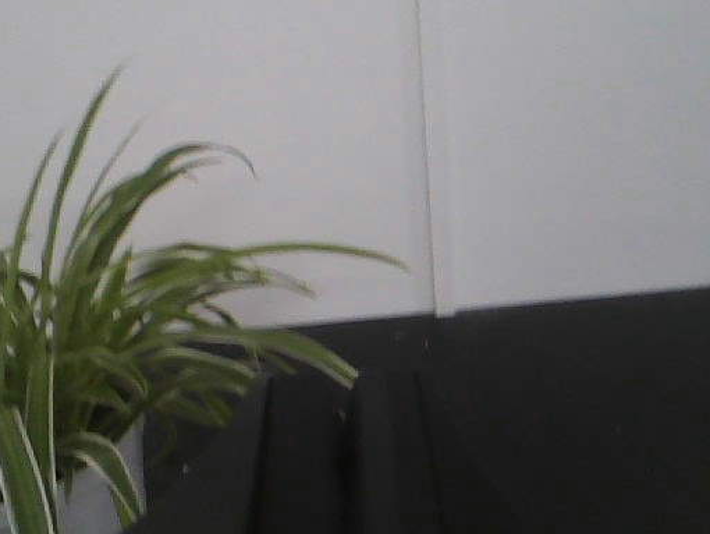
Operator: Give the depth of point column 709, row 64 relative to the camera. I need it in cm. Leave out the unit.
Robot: 78.4
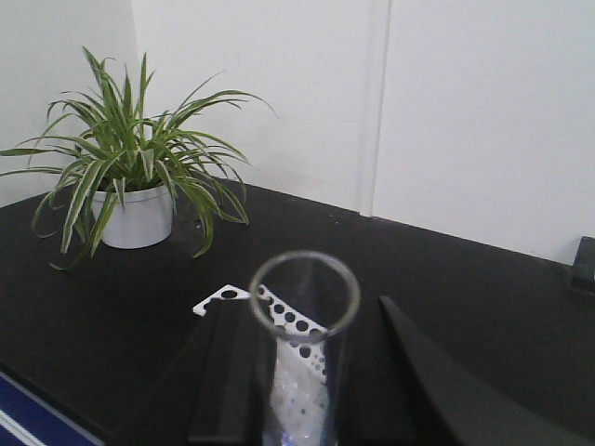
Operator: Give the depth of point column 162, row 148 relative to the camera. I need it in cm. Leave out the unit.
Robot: 83.5
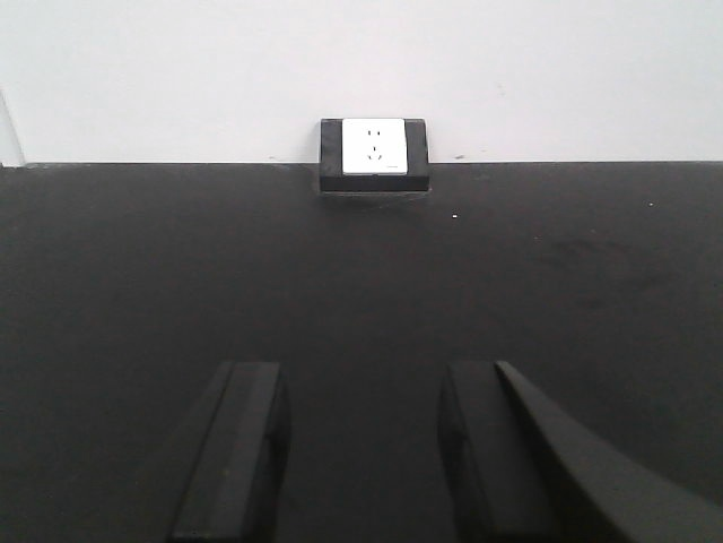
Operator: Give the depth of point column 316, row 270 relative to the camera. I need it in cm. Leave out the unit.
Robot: 59.8
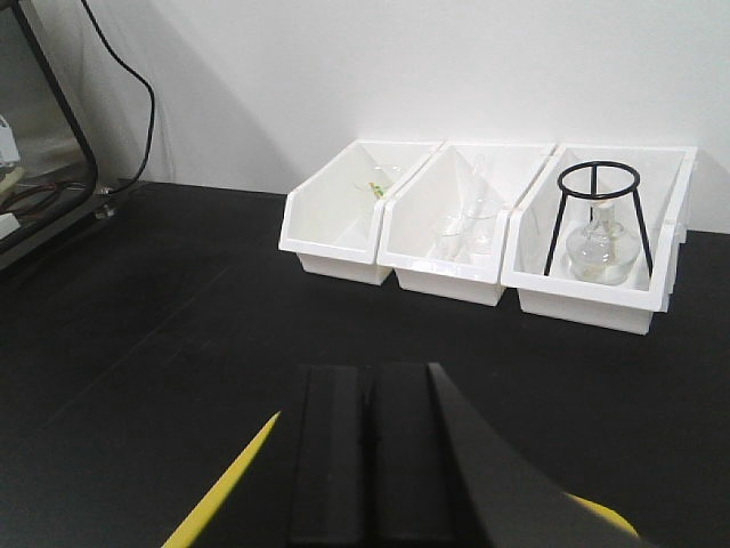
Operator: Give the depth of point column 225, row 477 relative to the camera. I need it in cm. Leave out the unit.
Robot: 49.7
